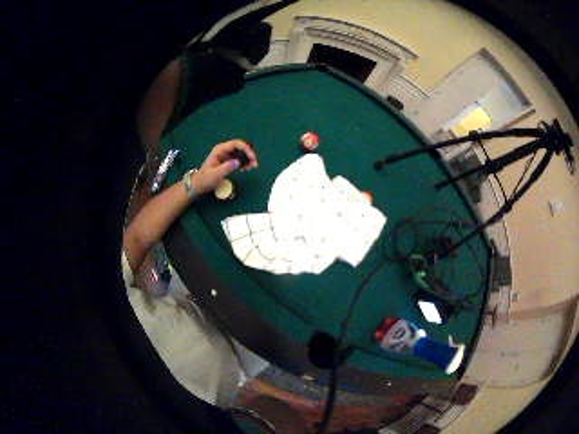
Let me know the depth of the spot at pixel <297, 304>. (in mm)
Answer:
306 millimetres
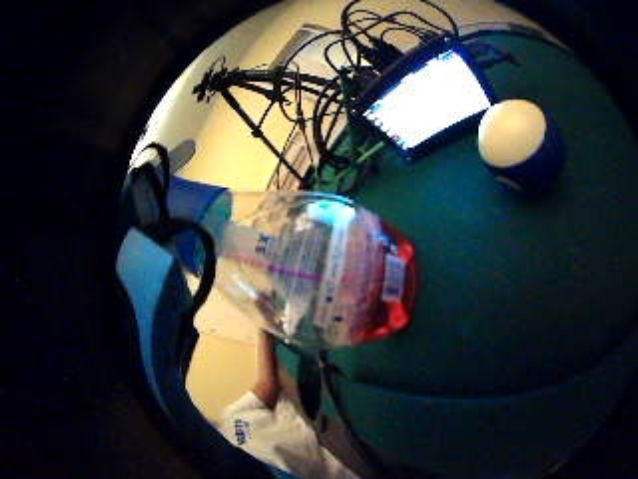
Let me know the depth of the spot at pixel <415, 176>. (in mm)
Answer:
167 millimetres
